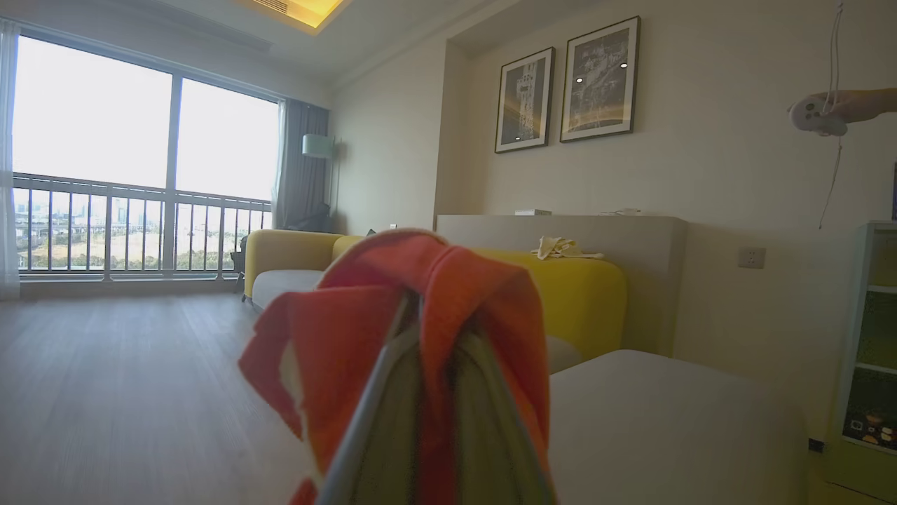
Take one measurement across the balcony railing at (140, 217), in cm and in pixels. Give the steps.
True size ≈ 71.4 cm
Opposite edges: (134, 274), (144, 187)
Size in pixels = √((144 − 134)² + (274 − 187)²) = 88 px
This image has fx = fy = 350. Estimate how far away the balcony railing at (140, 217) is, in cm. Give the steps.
Distance from the camera = focal length × true size ÷ size in pixels = 350 × 71.4 ÷ 88 = 284.0 cm
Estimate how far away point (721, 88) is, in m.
1.46
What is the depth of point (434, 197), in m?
2.38
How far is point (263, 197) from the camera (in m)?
3.37
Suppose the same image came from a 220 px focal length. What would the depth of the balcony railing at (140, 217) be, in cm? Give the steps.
Distance from the camera = focal length × true size ÷ size in pixels = 220 × 71.4 ÷ 88 = 178.5 cm
